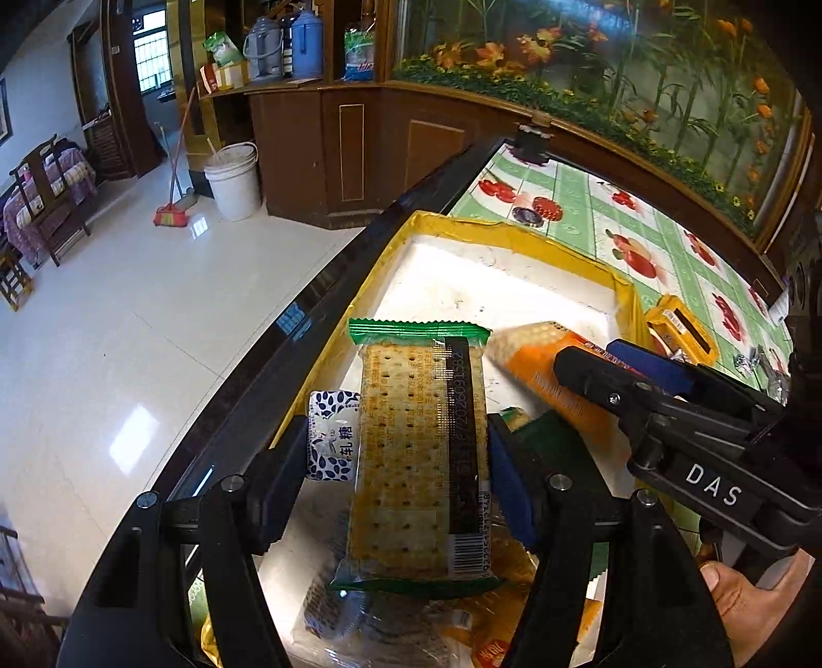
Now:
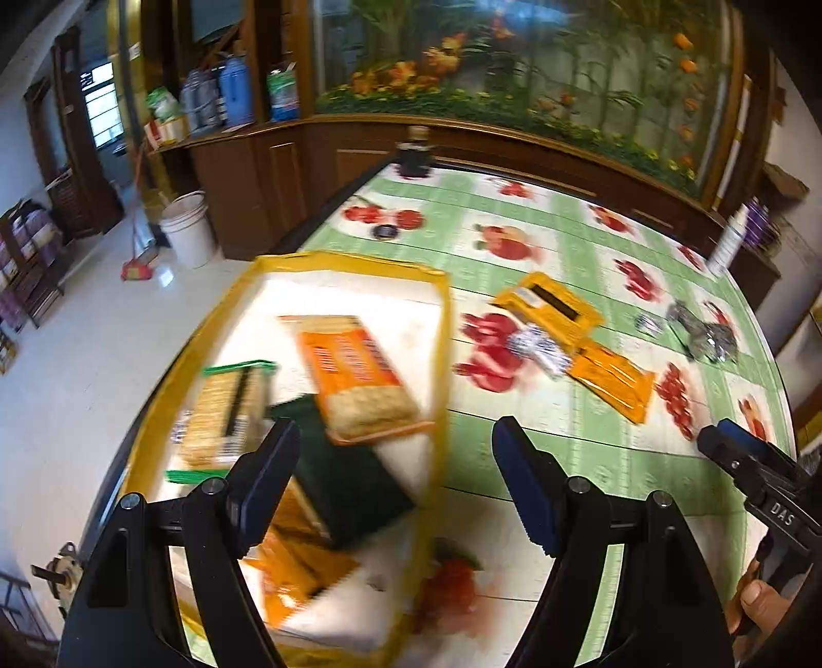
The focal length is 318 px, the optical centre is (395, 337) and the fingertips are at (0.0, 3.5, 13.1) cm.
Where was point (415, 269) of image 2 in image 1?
[605, 270]
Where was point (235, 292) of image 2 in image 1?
[393, 250]
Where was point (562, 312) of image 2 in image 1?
[698, 342]
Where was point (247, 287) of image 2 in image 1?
[401, 247]
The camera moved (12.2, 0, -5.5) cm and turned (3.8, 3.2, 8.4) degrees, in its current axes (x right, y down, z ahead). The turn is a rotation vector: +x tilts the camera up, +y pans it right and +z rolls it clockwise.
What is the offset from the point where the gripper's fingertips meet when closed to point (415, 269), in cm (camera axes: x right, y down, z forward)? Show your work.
Same point in image 1: (605, 270)
Lens distortion: too large to triangulate
Estimated depth ≈ 26.4 cm
Right of the camera = (x − centre x) × depth ÷ focal length = (415 − 395) × 26.4 ÷ 318 = 1.7 cm
Down from the camera = (y − centre y) × depth ÷ focal length = (269 − 337) × 26.4 ÷ 318 = -5.6 cm
Offset = (right, down, depth) − fingertips = (1.7, -5.6, 26.4) − (0.0, 3.5, 13.1) = (1.7, -9.1, 13.3) cm
Would the fingertips close on that exact spot? no
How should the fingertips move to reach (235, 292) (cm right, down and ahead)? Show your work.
Same point in image 1: (393, 250)
Lens distortion: too large to triangulate
Estimated depth ≈ 26.0 cm
Right of the camera ≈ -14.6 cm
Down from the camera ≈ -4.1 cm
Offset = (right, down, depth) − fingertips = (-14.6, -4.1, 26.0) − (0.0, 3.5, 13.1) = (-14.6, -7.6, 12.9) cm
Would the fingertips close on that exact spot? no
